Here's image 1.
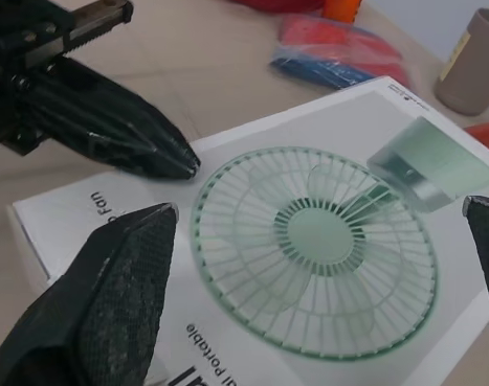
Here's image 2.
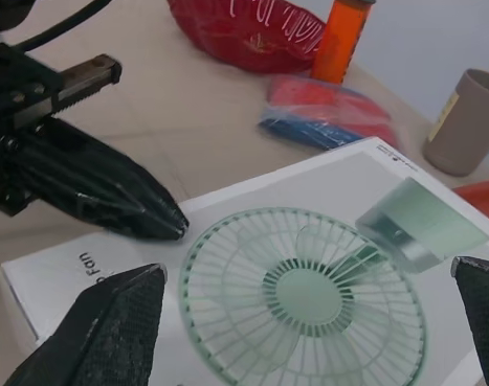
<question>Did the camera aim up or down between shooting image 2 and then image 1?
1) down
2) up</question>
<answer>1</answer>
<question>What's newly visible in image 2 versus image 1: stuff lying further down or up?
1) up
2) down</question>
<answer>1</answer>
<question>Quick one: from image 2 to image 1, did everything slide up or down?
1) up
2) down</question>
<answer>1</answer>
